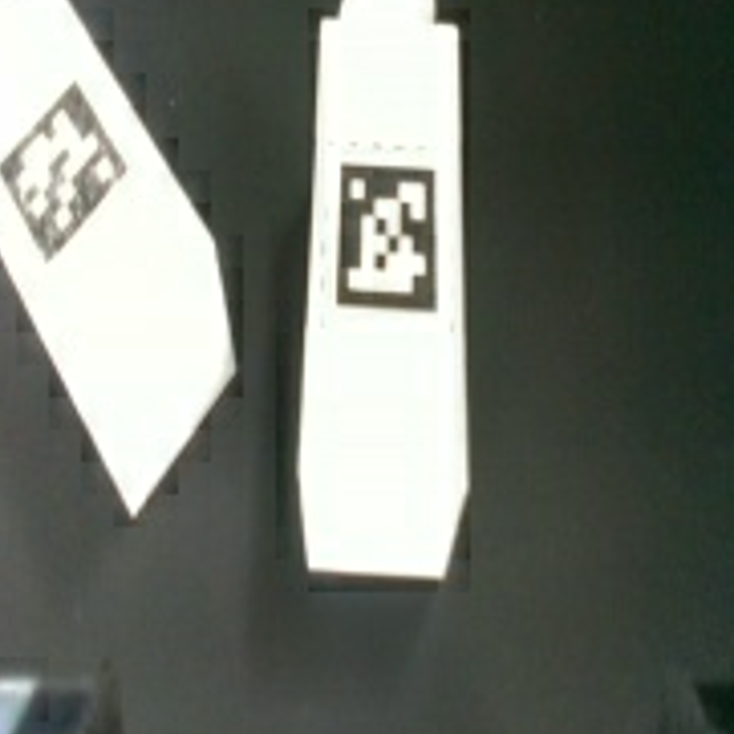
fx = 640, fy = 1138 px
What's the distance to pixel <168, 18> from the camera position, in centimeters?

About 18.2 cm from the camera.

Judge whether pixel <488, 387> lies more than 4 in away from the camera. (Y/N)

Y

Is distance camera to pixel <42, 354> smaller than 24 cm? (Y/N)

Y

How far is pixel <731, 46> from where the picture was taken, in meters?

Its depth is about 0.184 m.

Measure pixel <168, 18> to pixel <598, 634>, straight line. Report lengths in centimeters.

Around 14.4 cm, point to point.

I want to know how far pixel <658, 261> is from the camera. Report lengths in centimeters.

16.4 cm or so.

